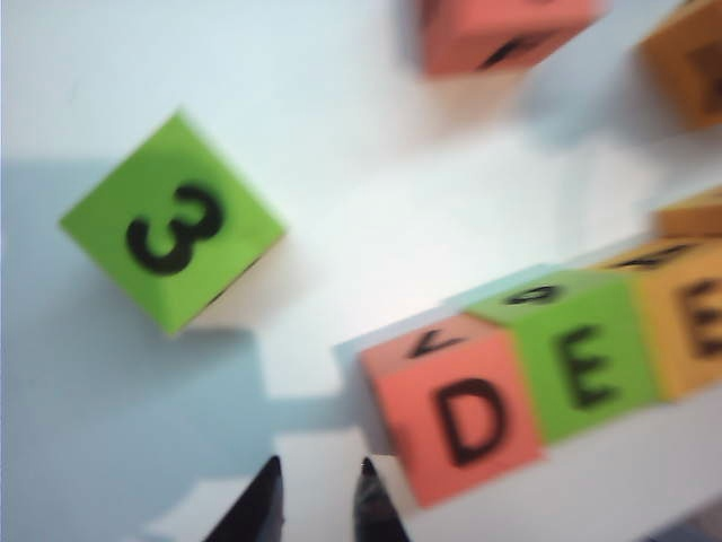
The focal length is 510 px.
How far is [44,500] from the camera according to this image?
210 mm

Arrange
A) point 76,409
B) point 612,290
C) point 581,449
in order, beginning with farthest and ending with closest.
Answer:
1. point 581,449
2. point 76,409
3. point 612,290

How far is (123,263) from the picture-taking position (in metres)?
0.159

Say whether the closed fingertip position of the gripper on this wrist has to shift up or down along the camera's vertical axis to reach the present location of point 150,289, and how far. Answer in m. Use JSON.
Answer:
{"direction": "up", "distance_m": 0.033}

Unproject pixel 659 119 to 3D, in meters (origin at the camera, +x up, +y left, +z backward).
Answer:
(0.071, -0.134, -0.238)

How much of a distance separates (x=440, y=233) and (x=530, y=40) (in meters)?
0.083

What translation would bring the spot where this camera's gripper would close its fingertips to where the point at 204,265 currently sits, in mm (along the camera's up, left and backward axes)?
(40, 44, -68)

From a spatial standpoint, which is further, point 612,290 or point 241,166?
point 241,166

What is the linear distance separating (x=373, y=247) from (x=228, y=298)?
0.214 feet

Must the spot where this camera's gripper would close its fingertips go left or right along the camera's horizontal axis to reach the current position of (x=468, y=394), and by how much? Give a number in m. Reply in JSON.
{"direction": "right", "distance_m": 0.044}

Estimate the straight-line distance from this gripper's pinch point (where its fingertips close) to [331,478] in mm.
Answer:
144

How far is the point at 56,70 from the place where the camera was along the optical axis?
0.197 m

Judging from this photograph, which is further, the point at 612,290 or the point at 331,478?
the point at 331,478

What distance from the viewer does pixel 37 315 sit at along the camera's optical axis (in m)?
0.204

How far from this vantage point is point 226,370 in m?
0.217

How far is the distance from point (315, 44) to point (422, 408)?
15.0cm

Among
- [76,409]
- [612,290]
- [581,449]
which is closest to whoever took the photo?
[612,290]

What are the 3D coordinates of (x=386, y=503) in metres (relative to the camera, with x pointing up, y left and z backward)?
(-0.037, -0.003, -0.083)

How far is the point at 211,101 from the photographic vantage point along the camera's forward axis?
0.207 meters

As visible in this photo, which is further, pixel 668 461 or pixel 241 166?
pixel 668 461

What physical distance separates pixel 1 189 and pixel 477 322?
192 millimetres

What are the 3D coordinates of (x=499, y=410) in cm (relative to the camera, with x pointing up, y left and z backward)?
(-5.0, -4.6, -18.5)

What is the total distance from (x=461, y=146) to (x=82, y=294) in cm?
16.9

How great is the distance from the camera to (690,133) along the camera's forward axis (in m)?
0.242

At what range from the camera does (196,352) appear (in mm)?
215

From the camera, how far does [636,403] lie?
0.636 feet

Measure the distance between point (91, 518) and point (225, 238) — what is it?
0.142 m
